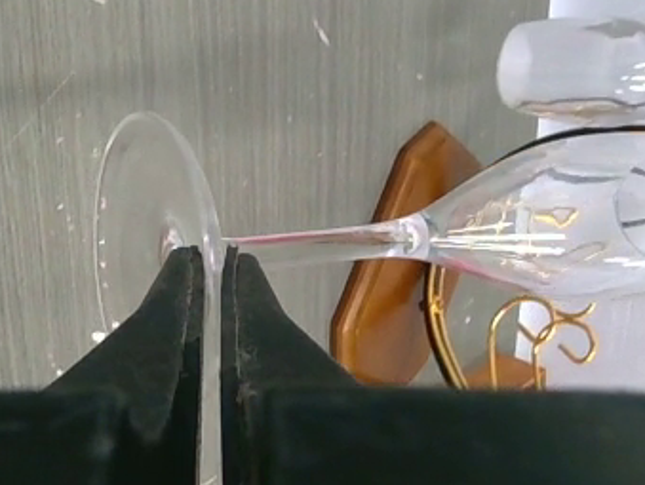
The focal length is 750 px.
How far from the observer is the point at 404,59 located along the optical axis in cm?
56.5

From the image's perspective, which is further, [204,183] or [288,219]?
[288,219]

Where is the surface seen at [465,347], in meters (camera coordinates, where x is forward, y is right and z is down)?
(0.754, 0.134, 0.099)

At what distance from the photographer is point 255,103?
0.459m

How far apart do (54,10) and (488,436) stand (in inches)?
13.98

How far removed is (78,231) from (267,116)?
14.7cm

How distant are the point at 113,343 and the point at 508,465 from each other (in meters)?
0.069

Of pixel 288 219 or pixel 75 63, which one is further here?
pixel 288 219

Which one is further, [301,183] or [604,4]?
[604,4]

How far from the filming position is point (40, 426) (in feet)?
0.109

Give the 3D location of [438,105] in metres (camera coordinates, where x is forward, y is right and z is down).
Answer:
(0.617, 0.093, -0.112)

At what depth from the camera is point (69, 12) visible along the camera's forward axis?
0.346 m

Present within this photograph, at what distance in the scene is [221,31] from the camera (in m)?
0.424

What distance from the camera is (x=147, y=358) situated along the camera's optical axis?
0.294 feet

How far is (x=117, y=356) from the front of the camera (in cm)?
9.0

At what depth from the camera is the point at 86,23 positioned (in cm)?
35.5

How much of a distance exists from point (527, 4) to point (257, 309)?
2.133 ft
